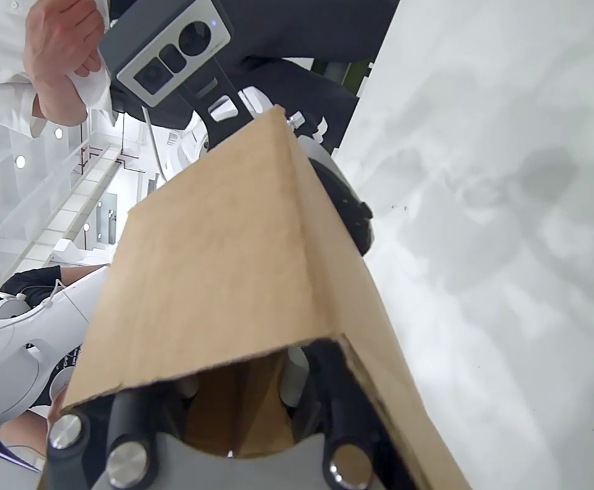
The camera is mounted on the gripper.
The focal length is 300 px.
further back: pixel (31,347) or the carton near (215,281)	Pixel (31,347).
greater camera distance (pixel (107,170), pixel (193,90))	Pixel (107,170).
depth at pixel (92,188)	475.8 centimeters.
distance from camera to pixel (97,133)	499.3 centimeters.
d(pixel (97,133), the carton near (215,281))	649.1 centimeters.
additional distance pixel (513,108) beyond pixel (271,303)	21.3 centimeters.
